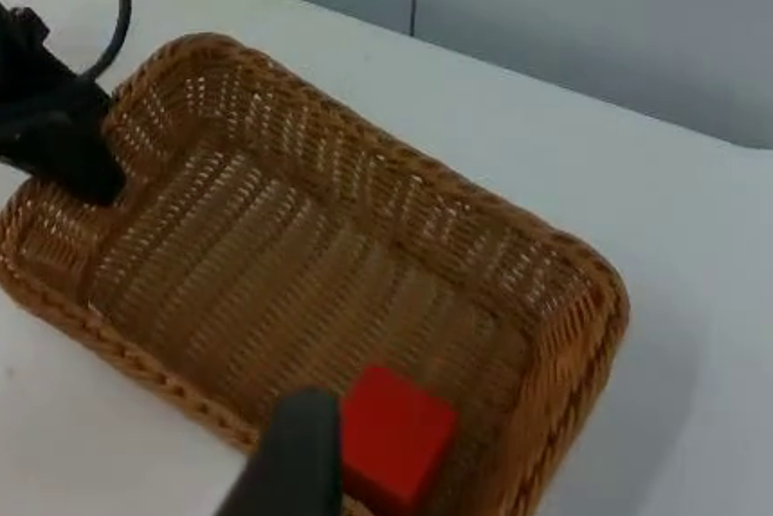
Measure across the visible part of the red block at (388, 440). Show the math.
True size ~ 5.7 cm
Edges: (356, 496), (418, 390)
Size in pixels = sqrt((418 - 356)**2 + (496 - 390)**2) = 123 px
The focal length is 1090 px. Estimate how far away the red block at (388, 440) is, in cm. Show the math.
Depth = focal length * true size / size in pixels = 1090 * 5.7 / 123 = 50.5 cm
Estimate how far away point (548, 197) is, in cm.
68.6
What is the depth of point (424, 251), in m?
0.64
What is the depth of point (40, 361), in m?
0.62
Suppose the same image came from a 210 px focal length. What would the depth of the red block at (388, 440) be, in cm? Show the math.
Depth = focal length * true size / size in pixels = 210 * 5.7 / 123 = 9.7 cm
